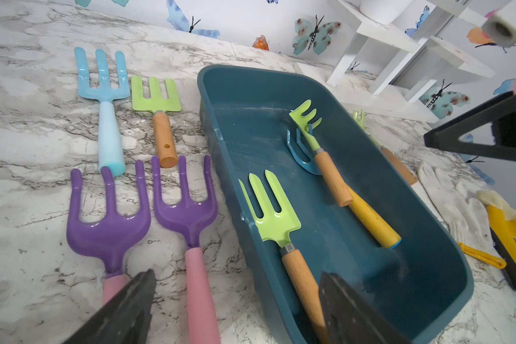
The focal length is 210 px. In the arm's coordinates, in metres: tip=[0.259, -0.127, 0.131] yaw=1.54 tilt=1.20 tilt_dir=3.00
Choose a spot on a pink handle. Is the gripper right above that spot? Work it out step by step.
Pink handle: pixel (203, 327)
Going straight down, the gripper lands at: (199, 313)
Offset right in the picture ~ 0.004 m
Offset up in the picture ~ -0.009 m
Picture right, in the arm's axes = (cos(yaw), sin(yaw)) = (cos(1.54), sin(1.54)) = (0.031, 1.000)
Picture up, in the arm's axes = (-sin(yaw), cos(yaw)) = (-1.000, 0.031)
Move = offset right * picture right + offset up * picture up = 0.004 * (0.031, 1.000) + (-0.009) * (-1.000, 0.031) = (0.009, 0.004) m
New position = tip + move = (0.259, -0.127) + (0.009, 0.004) = (0.268, -0.123) m
Length of the move = sqrt(0.009**2 + 0.004**2) = 0.010 m
Lined up (within 0.02 m)? 0.010 < 0.02, so yes
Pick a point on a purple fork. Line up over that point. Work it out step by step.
Purple fork: pixel (103, 240)
Going straight down, the gripper lands at: (199, 313)
Offset right in the picture ~ -0.093 m
Offset up in the picture ~ 0.049 m
Picture right, in the arm's axes = (cos(yaw), sin(yaw)) = (cos(1.54), sin(1.54)) = (0.031, 1.000)
Picture up, in the arm's axes = (-sin(yaw), cos(yaw)) = (-1.000, 0.031)
Move = offset right * picture right + offset up * picture up = -0.093 * (0.031, 1.000) + 0.049 * (-1.000, 0.031) = (-0.052, -0.091) m
New position = tip + move = (0.259, -0.127) + (-0.052, -0.091) = (0.207, -0.218) m
Length of the move = sqrt((-0.052)**2 + (-0.091)**2) = 0.105 m
Lined up to begin with (within 0.02 m)? 0.105 >= 0.02, so no
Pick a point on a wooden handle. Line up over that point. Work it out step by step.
Wooden handle: pixel (334, 180)
Going straight down, the gripper lands at: (199, 313)
Offset right in the picture ~ 0.169 m
Offset up in the picture ~ 0.150 m
Picture right, in the arm's axes = (cos(yaw), sin(yaw)) = (cos(1.54), sin(1.54)) = (0.031, 1.000)
Picture up, in the arm's axes = (-sin(yaw), cos(yaw)) = (-1.000, 0.031)
Move = offset right * picture right + offset up * picture up = 0.169 * (0.031, 1.000) + 0.150 * (-1.000, 0.031) = (-0.145, 0.174) m
New position = tip + move = (0.259, -0.127) + (-0.145, 0.174) = (0.114, 0.047) m
Length of the move = sqrt((-0.145)**2 + 0.174**2) = 0.226 m
Lined up to begin with (within 0.02 m)? 0.226 >= 0.02, so no
